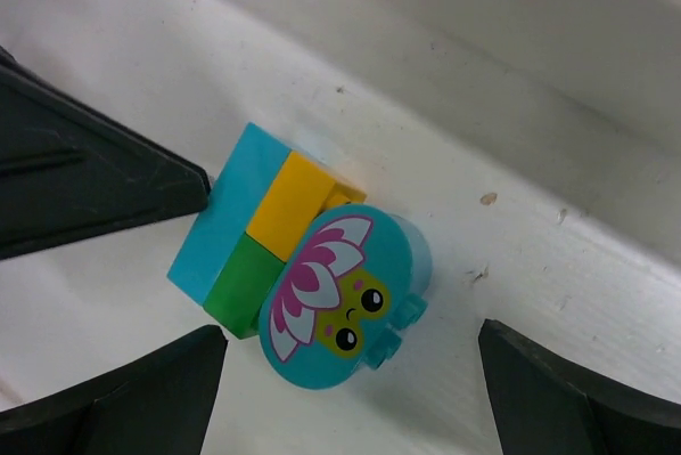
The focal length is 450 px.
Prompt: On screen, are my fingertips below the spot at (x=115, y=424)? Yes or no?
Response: No

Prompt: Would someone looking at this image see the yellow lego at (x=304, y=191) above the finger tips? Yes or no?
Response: Yes

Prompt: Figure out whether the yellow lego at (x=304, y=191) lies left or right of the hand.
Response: Left

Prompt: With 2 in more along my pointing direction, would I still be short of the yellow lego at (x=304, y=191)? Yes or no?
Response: No

